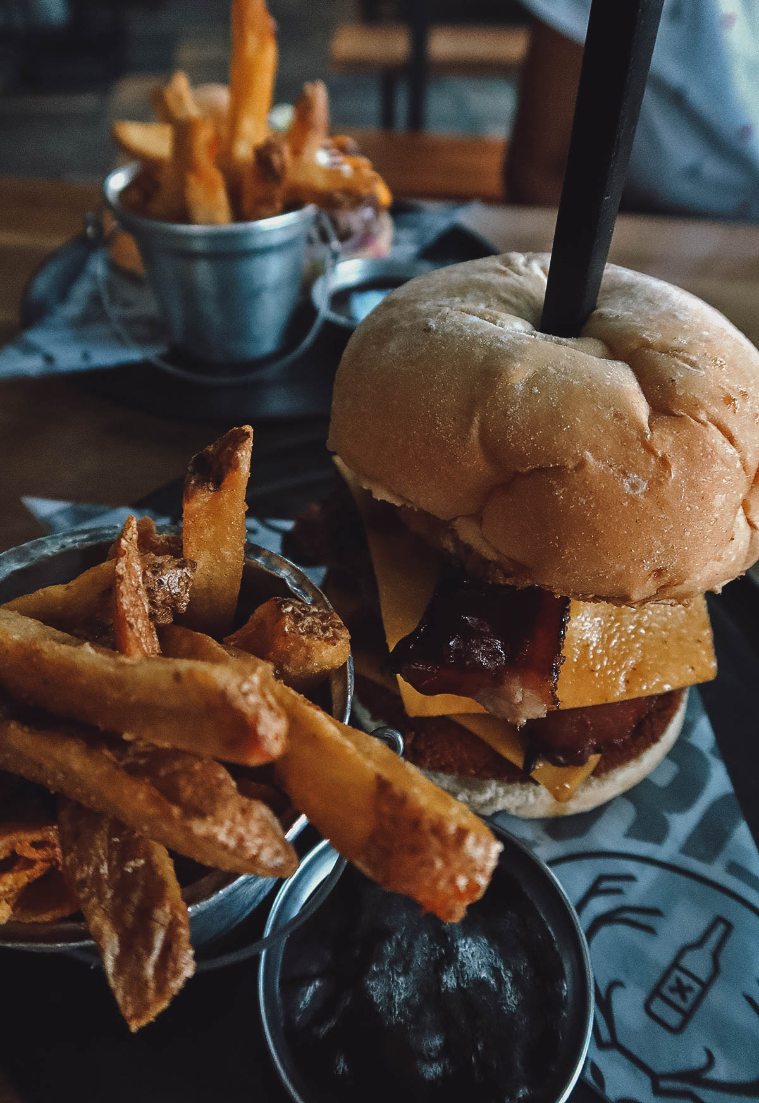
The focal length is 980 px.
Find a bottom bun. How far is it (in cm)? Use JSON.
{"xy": [539, 795], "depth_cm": 29.5}
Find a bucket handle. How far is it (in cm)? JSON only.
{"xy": [203, 376], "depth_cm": 42.9}
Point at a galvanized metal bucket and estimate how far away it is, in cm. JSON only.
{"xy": [222, 276], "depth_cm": 40.5}
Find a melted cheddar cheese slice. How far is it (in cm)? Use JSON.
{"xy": [587, 647], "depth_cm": 28.9}
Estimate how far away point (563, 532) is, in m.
0.25
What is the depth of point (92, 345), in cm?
44.3
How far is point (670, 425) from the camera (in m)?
0.25
